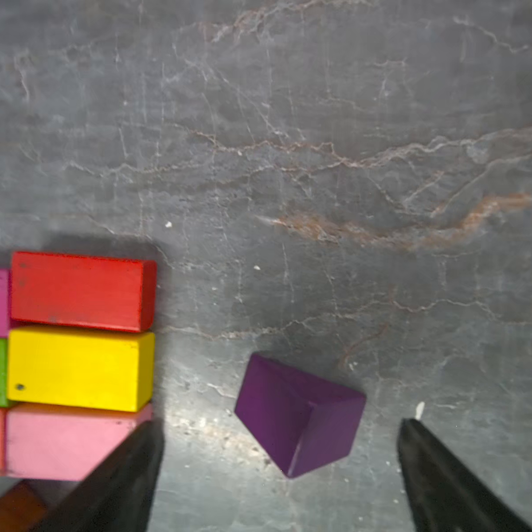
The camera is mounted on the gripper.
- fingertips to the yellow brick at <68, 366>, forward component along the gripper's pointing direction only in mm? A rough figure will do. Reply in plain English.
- The yellow brick at <68, 366> is 36 mm ahead.
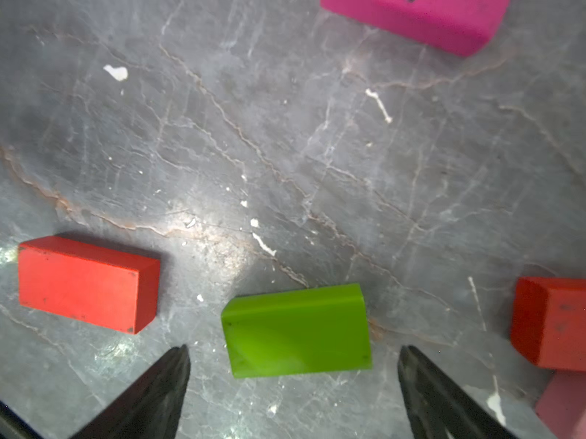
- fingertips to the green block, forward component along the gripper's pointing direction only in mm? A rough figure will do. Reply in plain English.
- The green block is 7 mm ahead.
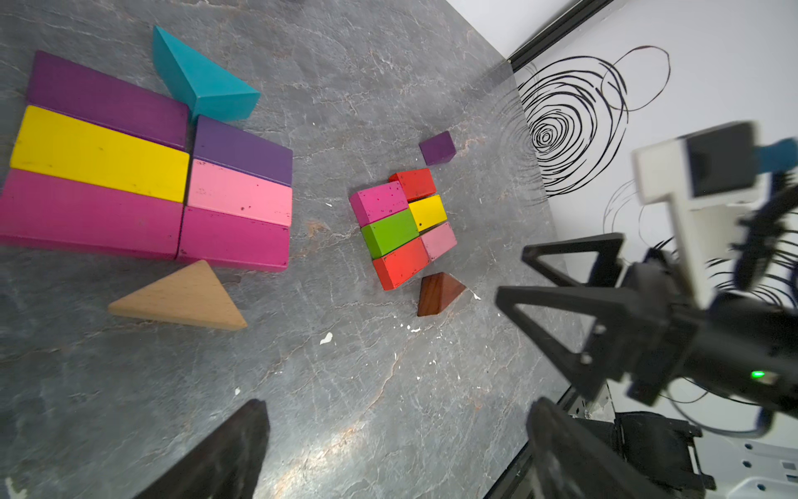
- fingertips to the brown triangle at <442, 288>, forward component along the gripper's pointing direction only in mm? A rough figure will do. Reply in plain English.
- The brown triangle at <442, 288> is 167 mm ahead.
